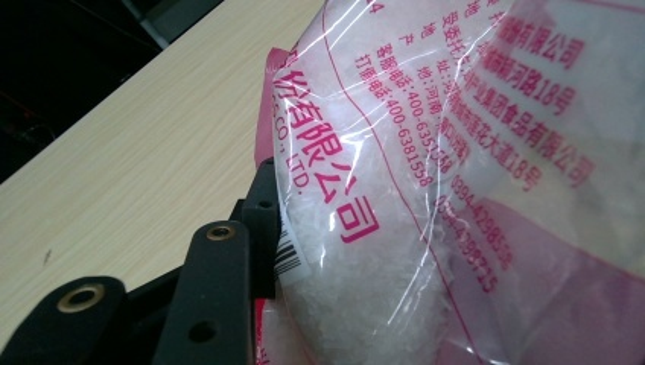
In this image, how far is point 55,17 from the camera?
1.24 meters

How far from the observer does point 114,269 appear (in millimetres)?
250

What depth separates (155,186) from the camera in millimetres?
288

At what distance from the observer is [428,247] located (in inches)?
3.46

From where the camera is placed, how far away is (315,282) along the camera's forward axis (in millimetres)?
84

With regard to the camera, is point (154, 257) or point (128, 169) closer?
point (154, 257)

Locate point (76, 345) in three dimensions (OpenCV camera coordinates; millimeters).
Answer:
(-31, 21, 42)

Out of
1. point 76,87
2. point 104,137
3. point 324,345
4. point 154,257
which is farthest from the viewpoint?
point 76,87

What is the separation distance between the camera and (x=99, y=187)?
1.064ft

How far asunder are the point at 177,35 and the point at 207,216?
60.29 inches

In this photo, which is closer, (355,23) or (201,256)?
(201,256)

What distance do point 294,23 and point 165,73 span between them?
7.13 inches

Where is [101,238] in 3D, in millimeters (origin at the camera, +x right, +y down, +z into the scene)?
(-188, 47, 278)

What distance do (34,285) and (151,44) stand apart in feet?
4.75

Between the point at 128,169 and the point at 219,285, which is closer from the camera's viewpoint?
the point at 219,285

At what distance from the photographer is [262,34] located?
366mm

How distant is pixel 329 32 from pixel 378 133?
1.41 inches

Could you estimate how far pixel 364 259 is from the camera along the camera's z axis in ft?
0.28

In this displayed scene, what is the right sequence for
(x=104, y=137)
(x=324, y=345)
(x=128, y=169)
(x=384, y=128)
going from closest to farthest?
1. (x=324, y=345)
2. (x=384, y=128)
3. (x=128, y=169)
4. (x=104, y=137)

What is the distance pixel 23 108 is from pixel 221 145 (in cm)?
156.3

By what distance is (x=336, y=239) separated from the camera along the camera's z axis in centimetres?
8.8

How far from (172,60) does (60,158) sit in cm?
18.3

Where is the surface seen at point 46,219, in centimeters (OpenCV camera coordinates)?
(-28.0, 3.7, 33.2)
